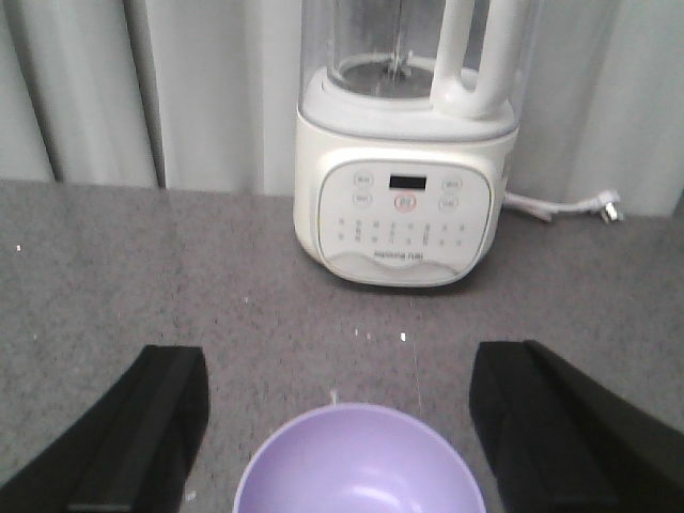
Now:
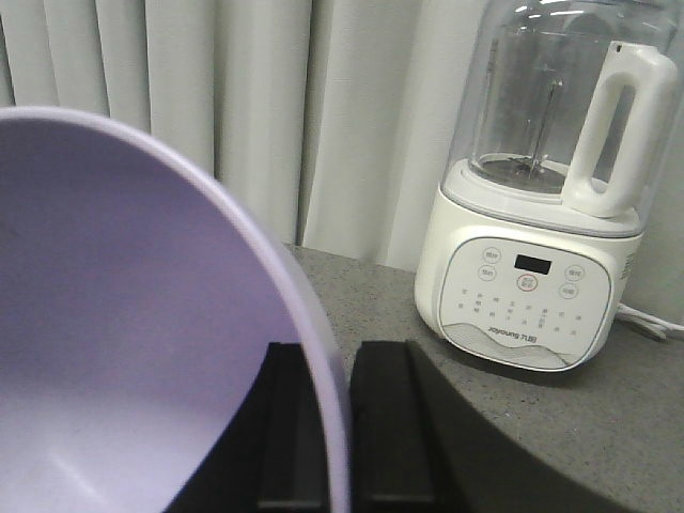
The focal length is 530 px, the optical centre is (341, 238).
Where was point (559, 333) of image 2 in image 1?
[445, 246]
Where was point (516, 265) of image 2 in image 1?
[391, 186]
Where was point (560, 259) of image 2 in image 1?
[435, 172]
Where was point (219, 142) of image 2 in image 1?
[34, 77]
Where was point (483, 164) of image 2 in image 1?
[344, 72]
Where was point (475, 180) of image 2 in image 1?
[336, 94]
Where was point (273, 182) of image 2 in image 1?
[112, 117]
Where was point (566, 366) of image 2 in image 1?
[456, 275]
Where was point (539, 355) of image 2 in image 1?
[428, 270]
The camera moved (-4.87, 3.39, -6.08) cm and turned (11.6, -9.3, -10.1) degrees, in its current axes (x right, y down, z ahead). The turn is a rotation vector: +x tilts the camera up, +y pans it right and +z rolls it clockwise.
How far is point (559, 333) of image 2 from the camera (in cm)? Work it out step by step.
Match in image 1: (445, 246)
Lens distortion: small
With the camera's turn undone = (445, 246) rotated by (-11.6, 9.3, 10.1) degrees = (529, 386)
Shift in y = 386 − 333 = 53 px
Pixels from centre = 386 − 238 = 148 px
Depth = (focal length × move down − pixels from centre × move ahead) ÷ shift = (530 × 3.39 − 148 × (-6.08)) ÷ 53 = (1796.7 − (-899.84)) ÷ 53 = 2696.54 ÷ 53 = 50.9 cm
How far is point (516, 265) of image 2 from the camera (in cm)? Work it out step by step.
Match in image 1: (391, 186)
Lens distortion: small
With the camera's turn undone = (391, 186) rotated by (-11.6, 9.3, 10.1) degrees = (479, 311)
Shift in y = 311 − 265 = 46 px
Pixels from centre = 311 − 238 = 73 px
Depth = (focal length × move down − pixels from centre × move ahead) ÷ shift = (530 × 3.39 − 73 × (-6.08)) ÷ 46 = (1796.7 − (-443.84)) ÷ 46 = 2240.54 ÷ 46 = 48.7 cm
